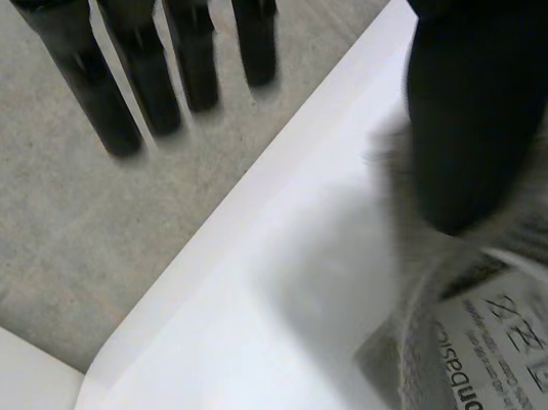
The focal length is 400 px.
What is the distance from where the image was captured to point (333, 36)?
0.528 m

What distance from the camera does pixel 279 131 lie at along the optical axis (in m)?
0.531

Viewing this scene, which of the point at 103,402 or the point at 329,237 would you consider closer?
the point at 329,237

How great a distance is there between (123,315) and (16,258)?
14.8 cm

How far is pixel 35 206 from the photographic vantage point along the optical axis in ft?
1.538

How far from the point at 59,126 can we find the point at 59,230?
0.415 feet

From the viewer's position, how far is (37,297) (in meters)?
0.489

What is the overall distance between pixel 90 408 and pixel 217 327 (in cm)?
20.8

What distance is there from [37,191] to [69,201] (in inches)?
1.46

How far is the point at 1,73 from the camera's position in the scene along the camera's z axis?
434mm

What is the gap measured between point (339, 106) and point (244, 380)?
0.272m

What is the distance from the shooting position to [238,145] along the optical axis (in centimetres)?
52.1

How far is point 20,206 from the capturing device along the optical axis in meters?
0.465

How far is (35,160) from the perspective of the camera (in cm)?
46.0

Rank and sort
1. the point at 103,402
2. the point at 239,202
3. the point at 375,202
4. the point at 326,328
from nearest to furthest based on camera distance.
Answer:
the point at 326,328 < the point at 375,202 < the point at 103,402 < the point at 239,202

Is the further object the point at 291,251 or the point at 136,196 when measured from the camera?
the point at 136,196

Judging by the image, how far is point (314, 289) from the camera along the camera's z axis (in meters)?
0.209

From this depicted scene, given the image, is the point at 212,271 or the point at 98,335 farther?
the point at 98,335

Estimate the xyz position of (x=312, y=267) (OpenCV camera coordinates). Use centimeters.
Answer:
(2.1, 3.5, 22.5)

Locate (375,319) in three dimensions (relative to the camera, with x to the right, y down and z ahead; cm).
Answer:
(4.0, 4.5, 16.0)

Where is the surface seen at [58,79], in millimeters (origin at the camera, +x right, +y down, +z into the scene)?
(-249, -146, 451)

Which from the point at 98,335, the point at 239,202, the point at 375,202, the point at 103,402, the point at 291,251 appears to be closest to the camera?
the point at 375,202

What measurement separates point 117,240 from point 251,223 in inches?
9.02
